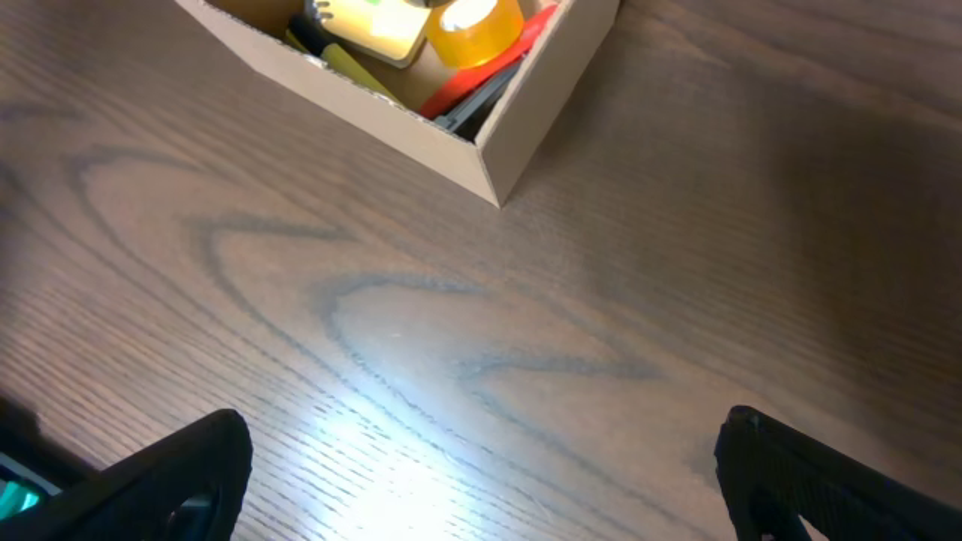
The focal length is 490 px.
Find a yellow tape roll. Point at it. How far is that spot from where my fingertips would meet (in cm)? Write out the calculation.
Where the fingertips would meet: pixel (475, 447), depth ≈ 9.5 cm
Yellow tape roll: pixel (475, 27), depth ≈ 25.8 cm
Ahead = object depth - fingertip depth = 25.8 - 9.5 = 16.3 cm
Right of the fingertips ≈ 0.0 cm
Down from the fingertips ≈ -16.2 cm
Total distance = √(ahead² + right² + down²) = √(16.3² + 0.0² + (-16.2)²) = 23.0 cm
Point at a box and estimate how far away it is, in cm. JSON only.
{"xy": [483, 164], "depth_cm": 21.0}
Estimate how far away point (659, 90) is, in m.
0.286
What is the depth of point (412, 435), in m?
0.282
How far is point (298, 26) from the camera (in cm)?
30.1
